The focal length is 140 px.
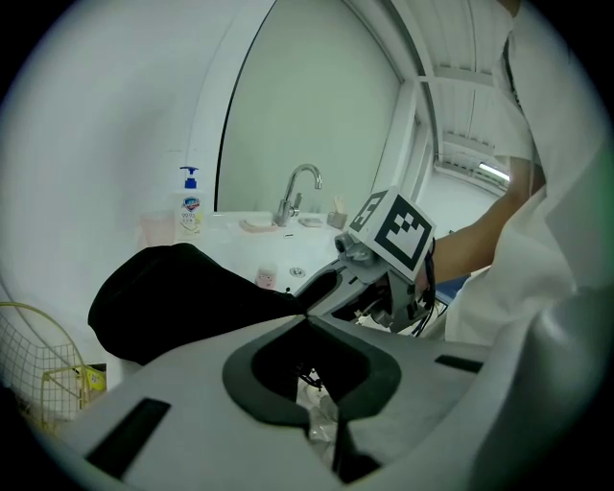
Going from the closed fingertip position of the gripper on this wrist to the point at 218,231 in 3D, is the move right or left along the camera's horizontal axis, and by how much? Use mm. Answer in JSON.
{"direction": "left", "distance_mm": 293}

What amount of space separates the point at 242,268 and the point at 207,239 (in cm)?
14.4

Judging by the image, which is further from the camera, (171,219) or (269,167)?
(269,167)

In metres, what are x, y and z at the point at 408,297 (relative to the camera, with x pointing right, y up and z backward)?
(0.095, -0.049, -0.116)

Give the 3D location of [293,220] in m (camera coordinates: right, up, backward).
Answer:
(-0.065, 0.122, -0.691)

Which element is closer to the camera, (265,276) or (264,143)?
(265,276)

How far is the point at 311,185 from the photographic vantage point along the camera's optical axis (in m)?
0.89

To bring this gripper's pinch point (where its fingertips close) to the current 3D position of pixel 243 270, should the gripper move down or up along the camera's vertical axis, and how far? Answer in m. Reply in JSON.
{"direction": "down", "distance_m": 0.033}

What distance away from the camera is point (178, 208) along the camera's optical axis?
0.30m

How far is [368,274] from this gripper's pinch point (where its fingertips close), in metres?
0.06

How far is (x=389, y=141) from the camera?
131.3 cm

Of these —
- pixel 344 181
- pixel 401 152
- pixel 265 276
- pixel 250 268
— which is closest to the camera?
pixel 265 276

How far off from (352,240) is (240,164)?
0.63 meters

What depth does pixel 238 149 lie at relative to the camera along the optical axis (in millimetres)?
521

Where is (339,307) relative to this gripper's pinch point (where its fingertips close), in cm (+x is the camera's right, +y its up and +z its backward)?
(2.0, -0.1, -1.0)

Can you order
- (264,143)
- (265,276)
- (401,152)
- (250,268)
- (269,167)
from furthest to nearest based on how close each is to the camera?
(401,152), (269,167), (264,143), (250,268), (265,276)

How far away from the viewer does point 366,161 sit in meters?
1.20

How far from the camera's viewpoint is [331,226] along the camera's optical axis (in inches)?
33.38

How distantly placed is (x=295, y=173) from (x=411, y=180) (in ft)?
8.18

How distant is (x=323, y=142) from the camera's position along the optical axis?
796 millimetres

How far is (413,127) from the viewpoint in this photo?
1.68 meters

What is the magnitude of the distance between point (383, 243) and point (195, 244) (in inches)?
17.30

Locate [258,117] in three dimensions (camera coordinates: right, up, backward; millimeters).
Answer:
(-211, 566, -503)

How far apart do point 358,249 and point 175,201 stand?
424 millimetres

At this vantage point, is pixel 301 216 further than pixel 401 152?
No

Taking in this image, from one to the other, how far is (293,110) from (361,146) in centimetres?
73.0

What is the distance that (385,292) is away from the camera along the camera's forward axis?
126 millimetres
